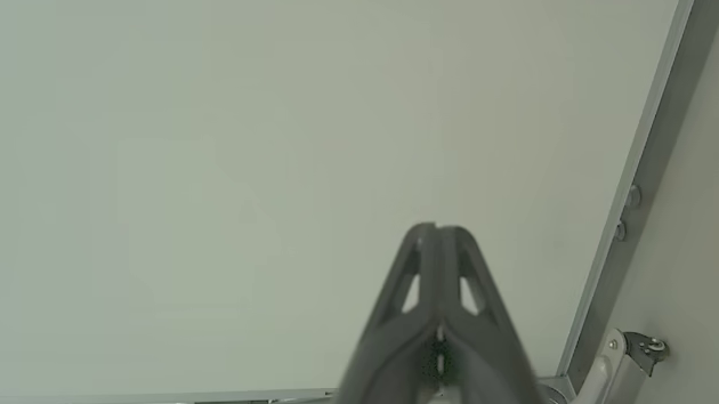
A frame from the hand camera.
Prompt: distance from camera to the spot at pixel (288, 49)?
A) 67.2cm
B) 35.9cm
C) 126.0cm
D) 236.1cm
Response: A

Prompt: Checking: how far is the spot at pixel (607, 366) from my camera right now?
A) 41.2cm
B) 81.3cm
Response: B

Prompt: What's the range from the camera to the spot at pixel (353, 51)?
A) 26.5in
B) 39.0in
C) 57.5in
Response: A

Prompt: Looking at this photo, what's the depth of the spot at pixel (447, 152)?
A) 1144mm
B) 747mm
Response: B

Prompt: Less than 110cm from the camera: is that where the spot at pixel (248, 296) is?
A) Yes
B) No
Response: A

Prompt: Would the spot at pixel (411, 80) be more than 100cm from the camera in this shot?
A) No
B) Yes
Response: A

